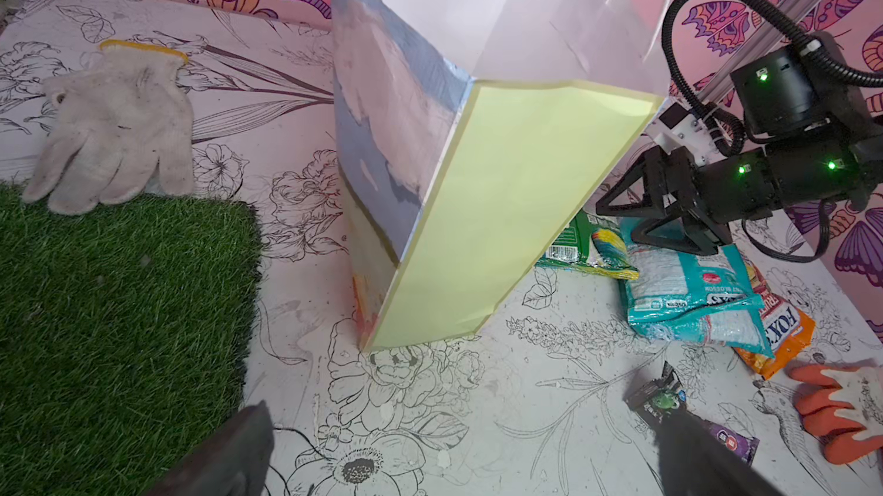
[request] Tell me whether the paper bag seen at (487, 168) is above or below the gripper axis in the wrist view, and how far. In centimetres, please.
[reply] up by 1.3 cm
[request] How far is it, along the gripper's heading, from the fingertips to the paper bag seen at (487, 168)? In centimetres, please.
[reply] approximately 12.9 cm
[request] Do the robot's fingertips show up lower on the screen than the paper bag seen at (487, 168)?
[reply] yes
